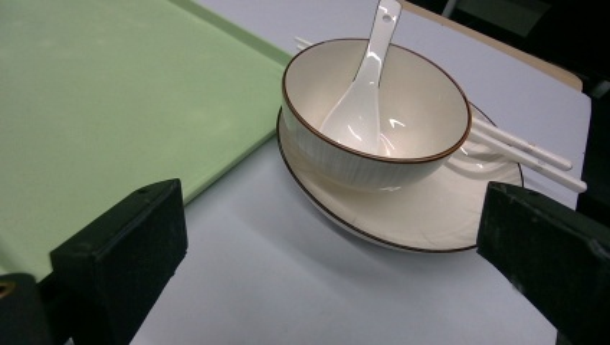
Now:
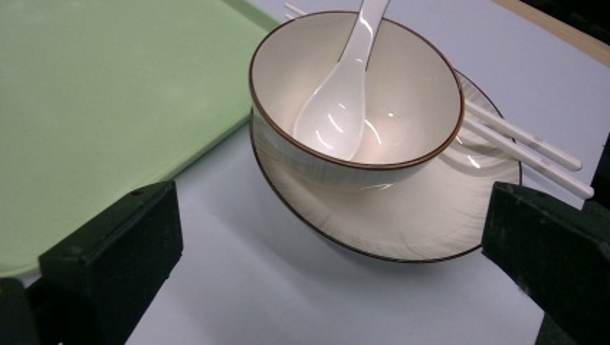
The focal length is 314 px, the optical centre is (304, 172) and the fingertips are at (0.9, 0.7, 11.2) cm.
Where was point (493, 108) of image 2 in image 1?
[487, 120]
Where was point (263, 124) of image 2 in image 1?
[296, 130]
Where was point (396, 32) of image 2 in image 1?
[403, 54]
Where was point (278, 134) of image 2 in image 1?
[311, 133]
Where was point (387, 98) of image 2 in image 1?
[399, 111]
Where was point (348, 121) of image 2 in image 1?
[366, 131]
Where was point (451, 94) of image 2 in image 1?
[457, 104]
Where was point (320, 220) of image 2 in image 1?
[349, 220]
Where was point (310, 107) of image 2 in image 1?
[331, 118]
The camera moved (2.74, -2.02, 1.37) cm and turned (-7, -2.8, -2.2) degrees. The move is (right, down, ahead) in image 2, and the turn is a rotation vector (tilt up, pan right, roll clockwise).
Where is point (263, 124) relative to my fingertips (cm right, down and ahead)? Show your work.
In image 1: (296, 130)
Lens distortion: small
Corrected for the turn = (296, 130) rotated by (7, 2.8, 2.2) degrees = (314, 90)
Parallax in x = 314 - 263 = 51 px
Pixels from centre = 314 - 304 = 10 px
Depth = (focal length * move right - pixels from centre * move ahead) / parallax = (314 * 2.74 - 10 * 1.37) / 51 = (860.36 - 13.7) / 51 = 846.66 / 51 = 16.6 cm
Right of the camera = (x - centre x) * depth / focal length = (263 - 304) * 16.6 / 314 = -2.2 cm
Down from the camera = (y - centre y) * depth / focal length = (124 - 172) * 16.6 / 314 = -2.5 cm
From the fingertips = (right, down, depth) - fingertips = (-2.2, -2.5, 16.6) - (0.9, 0.7, 11.2) = (-3.1, -3.2, 5.4) cm
Is that point where the fingertips would close? no
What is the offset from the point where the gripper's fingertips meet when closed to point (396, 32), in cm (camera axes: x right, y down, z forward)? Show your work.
In image 1: (403, 54)
Lens distortion: small
Corrected for the turn = (403, 54) rotated by (7, 2.8, 2.2) degrees = (432, 10)
Parallax in x = 432 - 396 = 36 px
Pixels from centre = 432 - 304 = 128 px
Depth = (focal length * move right - pixels from centre * move ahead) / parallax = (314 * 2.74 - 128 * 1.37) / 36 = (860.36 - 175.36) / 36 = 685 / 36 = 19.0 cm
Right of the camera = (x - centre x) * depth / focal length = (396 - 304) * 19.0 / 314 = 5.6 cm
Down from the camera = (y - centre y) * depth / focal length = (32 - 172) * 19.0 / 314 = -8.5 cm
From the fingertips = (right, down, depth) - fingertips = (5.6, -8.5, 19.0) - (0.9, 0.7, 11.2) = (4.7, -9.2, 7.8) cm
Is that point where the fingertips would close? no
